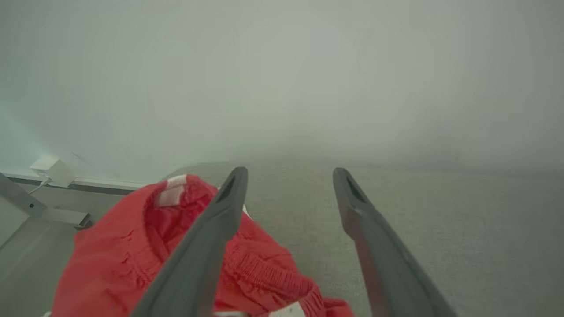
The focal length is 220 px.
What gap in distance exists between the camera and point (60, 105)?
457 mm

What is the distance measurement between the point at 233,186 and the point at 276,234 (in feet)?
0.491

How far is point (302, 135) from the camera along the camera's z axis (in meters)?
0.436

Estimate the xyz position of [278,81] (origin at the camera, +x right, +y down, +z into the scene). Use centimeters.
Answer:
(-0.7, -14.9, 36.9)

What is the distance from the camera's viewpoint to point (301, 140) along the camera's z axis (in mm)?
444

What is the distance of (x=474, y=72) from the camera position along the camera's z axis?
1.051 feet

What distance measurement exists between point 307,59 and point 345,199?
0.317 metres

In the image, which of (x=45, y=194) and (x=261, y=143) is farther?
(x=45, y=194)

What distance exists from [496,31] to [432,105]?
0.412ft

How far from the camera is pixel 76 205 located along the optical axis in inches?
26.22

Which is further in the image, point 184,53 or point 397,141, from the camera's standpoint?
point 397,141

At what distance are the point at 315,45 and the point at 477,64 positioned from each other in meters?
0.251

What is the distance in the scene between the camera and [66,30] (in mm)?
351

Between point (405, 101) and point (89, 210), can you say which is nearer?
point (405, 101)

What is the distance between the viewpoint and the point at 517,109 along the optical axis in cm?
34.8

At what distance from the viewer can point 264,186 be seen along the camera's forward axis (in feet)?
0.938

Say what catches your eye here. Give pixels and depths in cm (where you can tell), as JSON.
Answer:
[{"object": "white wall box", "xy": [53, 169], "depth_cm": 61.6}, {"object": "pale wall", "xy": [282, 79], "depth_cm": 36.7}, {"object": "grey metal frame leg", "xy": [40, 211]}, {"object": "garment", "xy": [115, 259]}]

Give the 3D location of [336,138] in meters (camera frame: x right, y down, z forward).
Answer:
(0.109, -0.058, 0.431)
